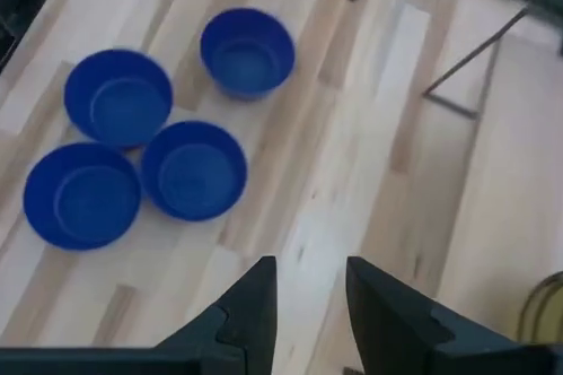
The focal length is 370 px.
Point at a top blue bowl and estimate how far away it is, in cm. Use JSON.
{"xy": [246, 41], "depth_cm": 49.4}
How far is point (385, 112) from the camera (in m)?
0.511
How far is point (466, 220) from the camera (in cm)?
32.8
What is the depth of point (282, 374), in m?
0.406
